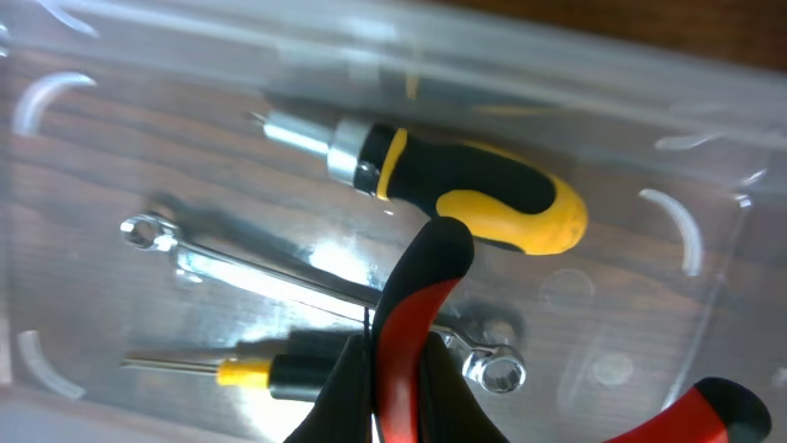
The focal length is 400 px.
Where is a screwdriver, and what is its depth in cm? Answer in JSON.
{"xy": [469, 182], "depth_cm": 13.0}
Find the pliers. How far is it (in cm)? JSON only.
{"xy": [397, 382], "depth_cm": 8.0}
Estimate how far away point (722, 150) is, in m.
0.145
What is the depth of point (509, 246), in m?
0.134
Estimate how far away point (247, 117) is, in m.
0.158
